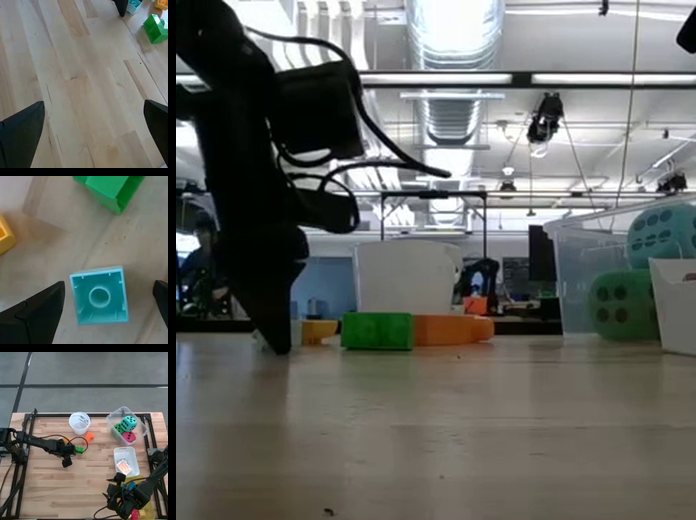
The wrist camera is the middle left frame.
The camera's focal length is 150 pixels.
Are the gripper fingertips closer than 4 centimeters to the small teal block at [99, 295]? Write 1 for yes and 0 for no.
1

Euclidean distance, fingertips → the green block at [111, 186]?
0.065 meters

